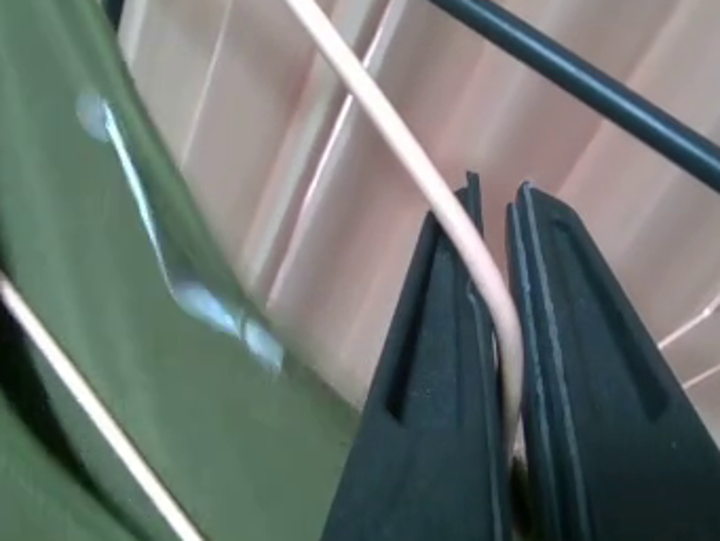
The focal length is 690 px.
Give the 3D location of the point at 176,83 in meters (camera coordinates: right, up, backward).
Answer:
(-0.228, 0.237, -0.885)

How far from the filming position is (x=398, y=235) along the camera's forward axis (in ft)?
2.644

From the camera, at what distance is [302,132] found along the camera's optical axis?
813 millimetres

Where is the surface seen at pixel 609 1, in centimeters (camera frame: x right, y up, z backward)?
(22.5, 24.4, -58.1)

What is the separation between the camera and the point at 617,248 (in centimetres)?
68.1

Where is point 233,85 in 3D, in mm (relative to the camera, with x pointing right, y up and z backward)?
(-150, 224, -839)

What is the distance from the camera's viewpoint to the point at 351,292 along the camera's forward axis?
88.8cm

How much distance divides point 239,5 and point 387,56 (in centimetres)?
19.2

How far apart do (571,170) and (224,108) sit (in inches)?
17.15

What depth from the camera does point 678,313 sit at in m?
0.675

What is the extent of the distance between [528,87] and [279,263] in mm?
419

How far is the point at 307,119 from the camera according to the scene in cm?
80.2

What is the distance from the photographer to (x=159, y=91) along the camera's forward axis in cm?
91.1

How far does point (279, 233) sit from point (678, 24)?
1.770 feet

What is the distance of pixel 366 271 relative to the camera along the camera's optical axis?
860mm

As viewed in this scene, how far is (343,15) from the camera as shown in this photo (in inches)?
28.48
